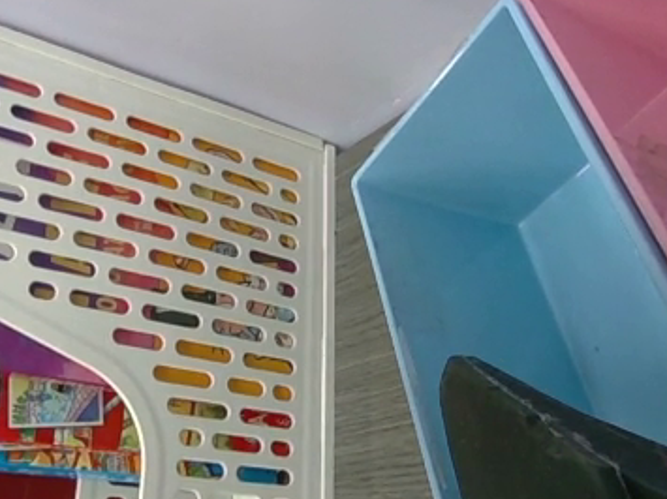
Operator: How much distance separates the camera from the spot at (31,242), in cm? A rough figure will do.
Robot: Approx. 27 cm
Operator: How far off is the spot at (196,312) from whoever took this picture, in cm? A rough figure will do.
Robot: Approx. 31 cm
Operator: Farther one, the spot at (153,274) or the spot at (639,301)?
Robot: The spot at (153,274)
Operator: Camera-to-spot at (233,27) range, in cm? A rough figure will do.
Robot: Approx. 30 cm
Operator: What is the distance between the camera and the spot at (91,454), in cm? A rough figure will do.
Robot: Approx. 30 cm
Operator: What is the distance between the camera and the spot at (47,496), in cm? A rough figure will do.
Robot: Approx. 33 cm
